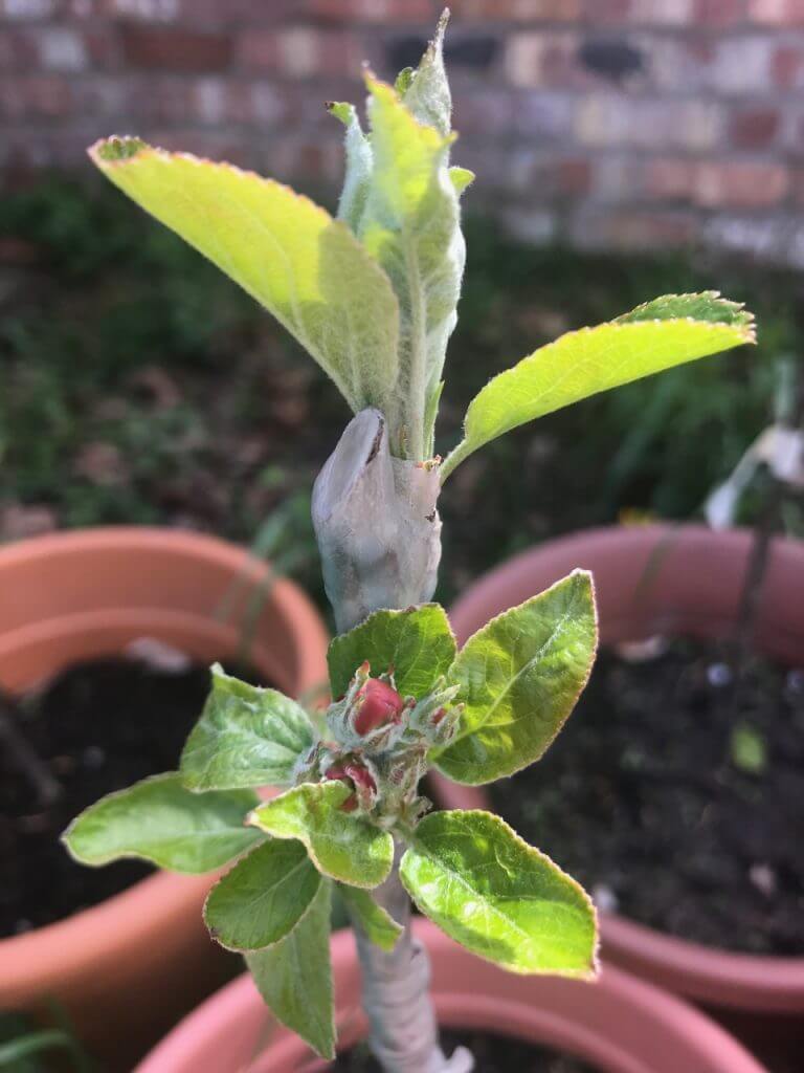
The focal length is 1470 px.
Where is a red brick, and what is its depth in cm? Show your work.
Location: (302, 51)
Edges: (239, 48), (362, 56)
Size in pixels = √((362 - 239)² + (56 - 48)²) = 123 px
Physical size ≈ 20.5 cm
Depth = focal length × physical size / size in pixels = 1470 × 20.5 / 123 = 245.0 cm
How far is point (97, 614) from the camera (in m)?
1.659
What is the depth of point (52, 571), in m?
1.619
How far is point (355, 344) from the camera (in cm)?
61.7
